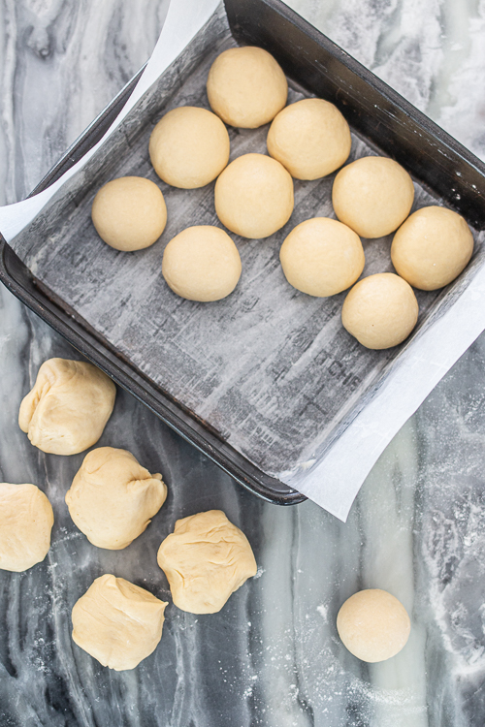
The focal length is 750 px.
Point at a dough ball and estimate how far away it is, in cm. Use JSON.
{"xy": [206, 561], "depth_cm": 44.7}
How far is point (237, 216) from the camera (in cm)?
43.3
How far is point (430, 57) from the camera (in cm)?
47.1
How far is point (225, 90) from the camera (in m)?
0.43
